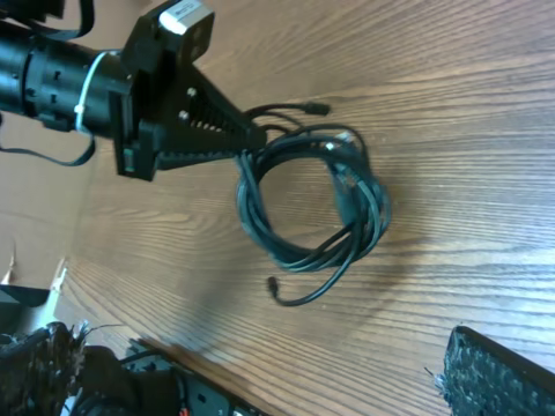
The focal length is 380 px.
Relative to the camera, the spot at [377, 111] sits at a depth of 15.7 inches.
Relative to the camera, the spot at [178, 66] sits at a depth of 9.7 inches.
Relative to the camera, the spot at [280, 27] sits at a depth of 21.6 inches.
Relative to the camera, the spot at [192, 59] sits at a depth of 11.7 inches.
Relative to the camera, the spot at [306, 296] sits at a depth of 14.6 inches.
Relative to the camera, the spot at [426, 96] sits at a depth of 14.4 inches.
